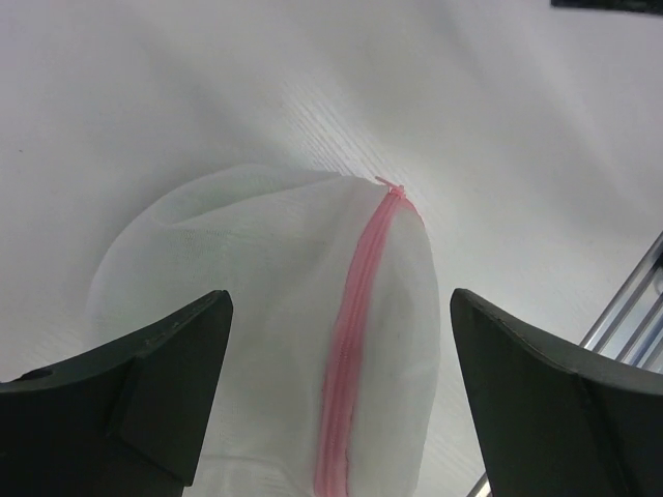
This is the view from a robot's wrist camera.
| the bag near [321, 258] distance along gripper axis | 7.0 centimeters |
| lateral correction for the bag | left |
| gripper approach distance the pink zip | 2.4 centimeters |
